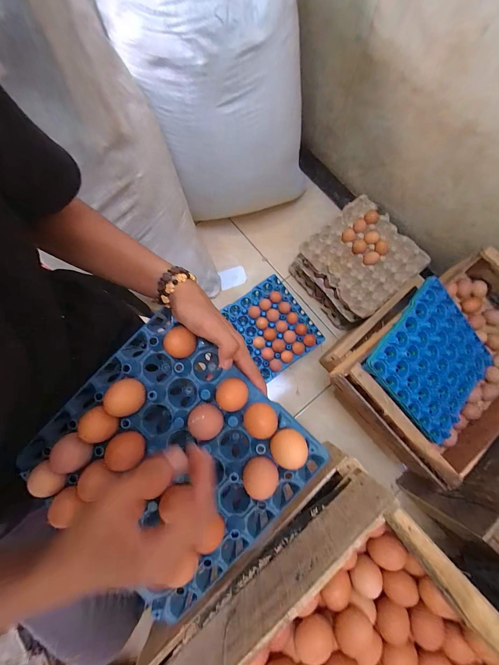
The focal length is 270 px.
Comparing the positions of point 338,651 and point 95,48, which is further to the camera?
point 95,48

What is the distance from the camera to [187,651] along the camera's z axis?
392 millimetres

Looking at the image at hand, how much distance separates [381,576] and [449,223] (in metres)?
0.879

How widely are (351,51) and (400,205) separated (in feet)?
1.398

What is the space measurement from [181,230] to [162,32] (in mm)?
406

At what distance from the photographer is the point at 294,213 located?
105.9 centimetres

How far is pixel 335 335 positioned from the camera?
99.1 cm

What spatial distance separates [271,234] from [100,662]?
45.40 inches

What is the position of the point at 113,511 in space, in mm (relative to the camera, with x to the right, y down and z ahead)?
(-99, 132, 194)

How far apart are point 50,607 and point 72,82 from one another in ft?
2.222

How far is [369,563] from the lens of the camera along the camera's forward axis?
1.263 feet

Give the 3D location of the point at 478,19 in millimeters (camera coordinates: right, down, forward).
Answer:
(423, -580, 491)

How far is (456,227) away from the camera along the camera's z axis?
77.2 centimetres

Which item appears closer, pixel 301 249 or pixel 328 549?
pixel 328 549

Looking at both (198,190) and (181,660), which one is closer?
(181,660)

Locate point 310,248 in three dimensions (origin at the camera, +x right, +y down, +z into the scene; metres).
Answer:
(0.191, -0.263, 0.835)

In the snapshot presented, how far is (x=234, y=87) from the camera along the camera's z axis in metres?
0.632

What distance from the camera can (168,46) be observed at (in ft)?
1.884

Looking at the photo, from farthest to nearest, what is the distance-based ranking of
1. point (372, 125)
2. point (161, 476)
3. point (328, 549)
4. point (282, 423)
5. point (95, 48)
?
point (372, 125), point (95, 48), point (328, 549), point (282, 423), point (161, 476)

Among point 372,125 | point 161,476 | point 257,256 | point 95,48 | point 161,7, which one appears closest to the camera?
point 161,476

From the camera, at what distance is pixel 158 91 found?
637 millimetres

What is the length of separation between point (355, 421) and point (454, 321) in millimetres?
465

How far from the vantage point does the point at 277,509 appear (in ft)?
1.073
